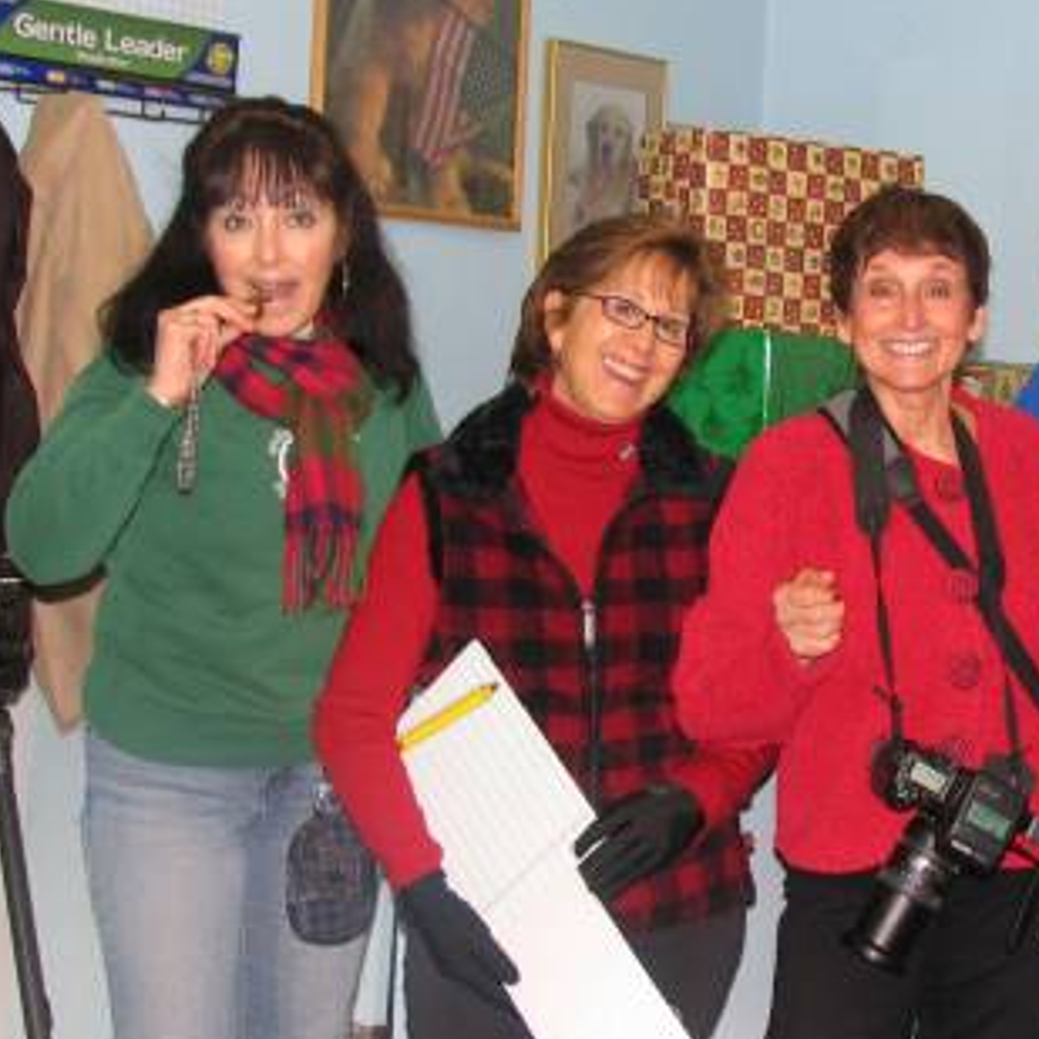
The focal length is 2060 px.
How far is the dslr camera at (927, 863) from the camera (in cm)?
204.5
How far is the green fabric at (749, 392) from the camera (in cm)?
334.0
